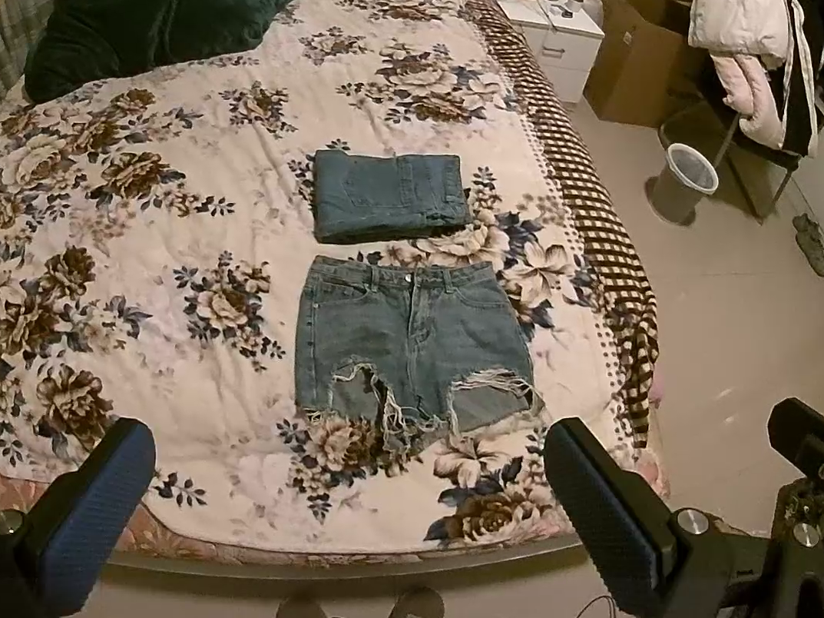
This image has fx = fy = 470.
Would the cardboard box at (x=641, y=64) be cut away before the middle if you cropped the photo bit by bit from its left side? No
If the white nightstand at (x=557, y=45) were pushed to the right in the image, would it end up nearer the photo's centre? No
